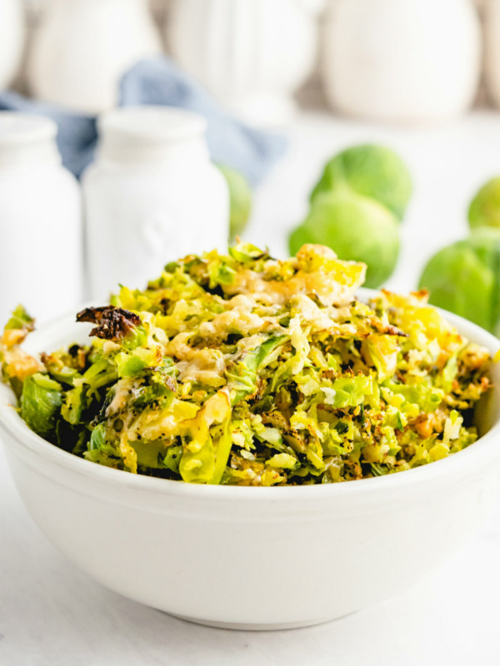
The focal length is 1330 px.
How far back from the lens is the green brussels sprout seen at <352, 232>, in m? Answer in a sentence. The photo places the green brussels sprout seen at <352, 232> at a depth of 0.460m.
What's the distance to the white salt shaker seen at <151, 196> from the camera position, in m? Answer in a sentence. The photo places the white salt shaker seen at <151, 196> at a depth of 0.447m.
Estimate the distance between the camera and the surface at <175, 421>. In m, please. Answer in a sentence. Relative to the camera, the surface at <175, 421> sits at a depth of 0.299m.
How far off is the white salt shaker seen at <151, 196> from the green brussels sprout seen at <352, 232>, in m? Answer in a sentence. The green brussels sprout seen at <352, 232> and the white salt shaker seen at <151, 196> sit about 0.071m from each other.
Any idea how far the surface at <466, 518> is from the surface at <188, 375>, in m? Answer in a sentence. The vector from the surface at <466, 518> to the surface at <188, 375> has a length of 0.072m.
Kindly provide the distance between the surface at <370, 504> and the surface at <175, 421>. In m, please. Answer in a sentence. distance from the surface at <370, 504> to the surface at <175, 421> is roughly 0.047m
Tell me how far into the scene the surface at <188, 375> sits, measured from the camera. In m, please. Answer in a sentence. Seen from the camera, the surface at <188, 375> lies at a depth of 0.310m.
